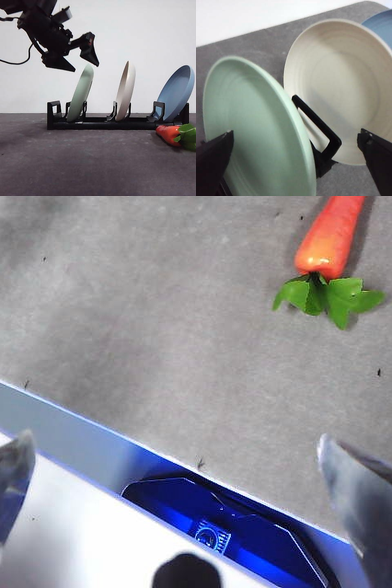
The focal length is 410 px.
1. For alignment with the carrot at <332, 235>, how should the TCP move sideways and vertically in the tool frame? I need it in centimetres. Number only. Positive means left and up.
-12.6, 4.9
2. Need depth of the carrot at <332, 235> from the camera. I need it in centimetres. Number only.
34.3
